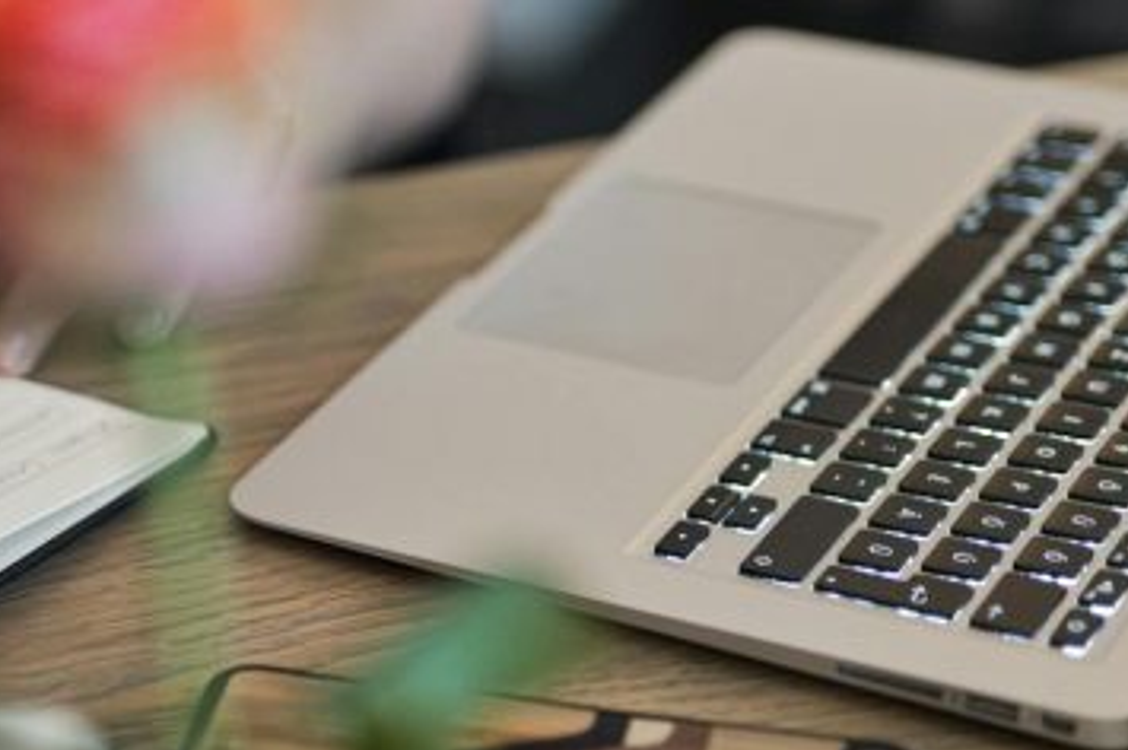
Camera-to-laptop key located at (913,309) range, in metres? Round it.
I'd say 1.17 m.

Estimate, in the real 3D scene, the distance from pixel (252,713) to the laptop keyboard located at (1050,386). Measure in metres. Round it.
The distance is about 0.24 m.

Pick the nearer of pixel (252,713) and pixel (684,173).
Pretty sure it's pixel (252,713).

Can you tell if the laptop keyboard is more than 2 m away from the camera? Answer yes or no.
No.

If you measured straight from the laptop key located at (913,309) to pixel (1043,694) with a ruler, what would you get, in metres? Round it.
Estimated: 0.20 m.

Check whether the distance from the camera to pixel (1043,694) is below 0.6 m. Answer yes or no.
No.

Depth reading at pixel (751,214), in metres? Round it.
1.25 m.

